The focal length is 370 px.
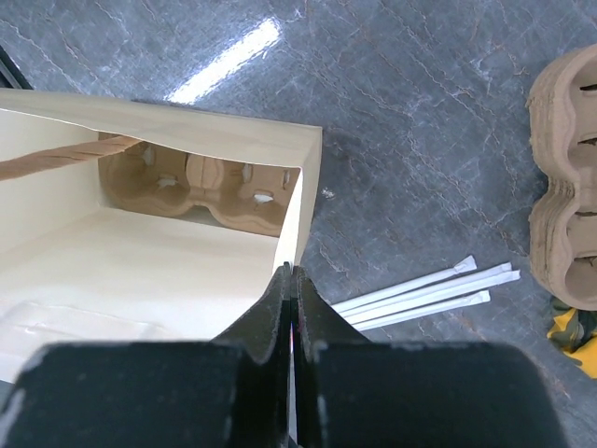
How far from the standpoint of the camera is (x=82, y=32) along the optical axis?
1.228 feet

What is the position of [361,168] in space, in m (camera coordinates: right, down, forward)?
(0.067, -0.059, 0.381)

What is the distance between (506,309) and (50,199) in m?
0.471

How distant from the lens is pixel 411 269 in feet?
1.332

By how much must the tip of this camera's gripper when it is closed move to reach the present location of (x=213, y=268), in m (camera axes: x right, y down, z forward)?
(-0.065, 0.014, 0.143)

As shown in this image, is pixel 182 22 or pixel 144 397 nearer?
pixel 144 397

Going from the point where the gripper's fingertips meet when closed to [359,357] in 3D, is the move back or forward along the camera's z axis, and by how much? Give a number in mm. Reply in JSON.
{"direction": "back", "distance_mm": 115}

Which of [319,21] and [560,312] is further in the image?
[560,312]

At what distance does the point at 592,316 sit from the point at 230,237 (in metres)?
0.378

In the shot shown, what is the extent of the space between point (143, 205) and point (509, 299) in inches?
16.11

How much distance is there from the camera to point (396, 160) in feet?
1.228

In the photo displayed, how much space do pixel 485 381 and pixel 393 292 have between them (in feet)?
1.300

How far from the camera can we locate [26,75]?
394mm

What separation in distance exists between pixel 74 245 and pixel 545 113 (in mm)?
393

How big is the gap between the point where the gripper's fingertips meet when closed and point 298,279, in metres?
0.022

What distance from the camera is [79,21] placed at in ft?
1.218

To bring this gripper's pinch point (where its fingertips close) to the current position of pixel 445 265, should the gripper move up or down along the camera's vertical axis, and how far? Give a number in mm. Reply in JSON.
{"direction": "down", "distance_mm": 24}

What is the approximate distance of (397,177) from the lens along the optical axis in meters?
0.379

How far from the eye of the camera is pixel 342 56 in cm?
35.2

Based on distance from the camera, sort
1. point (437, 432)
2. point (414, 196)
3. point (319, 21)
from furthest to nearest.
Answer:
point (414, 196), point (319, 21), point (437, 432)

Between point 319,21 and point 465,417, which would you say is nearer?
point 465,417

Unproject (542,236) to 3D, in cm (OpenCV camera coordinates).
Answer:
(21.5, 1.0, 31.6)

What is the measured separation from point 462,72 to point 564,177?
133mm

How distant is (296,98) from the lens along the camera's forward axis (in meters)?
0.369

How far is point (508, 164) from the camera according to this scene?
1.190ft

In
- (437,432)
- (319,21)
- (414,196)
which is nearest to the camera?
(437,432)

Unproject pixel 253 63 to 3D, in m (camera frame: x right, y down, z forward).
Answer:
(-0.044, -0.161, 0.364)
